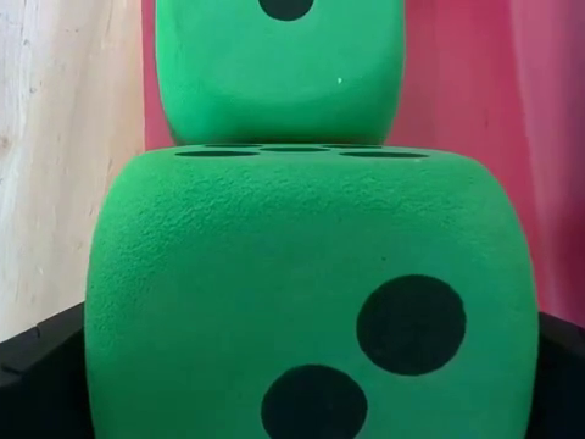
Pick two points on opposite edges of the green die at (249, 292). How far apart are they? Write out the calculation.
True size ≈ 7.3 cm
Endpoints: (88, 292), (534, 292)
Apparent size = 534 − 88 = 446 px
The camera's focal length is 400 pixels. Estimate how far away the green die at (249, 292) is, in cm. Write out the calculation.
Distance = focal length × true size / apparent size = 400 × 7.3 / 446 = 6.5 cm
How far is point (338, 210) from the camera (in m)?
0.060
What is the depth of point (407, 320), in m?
0.062
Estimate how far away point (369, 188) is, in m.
0.060
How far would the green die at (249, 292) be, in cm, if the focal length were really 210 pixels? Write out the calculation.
Distance = focal length × true size / apparent size = 210 × 7.3 / 446 = 3.4 cm
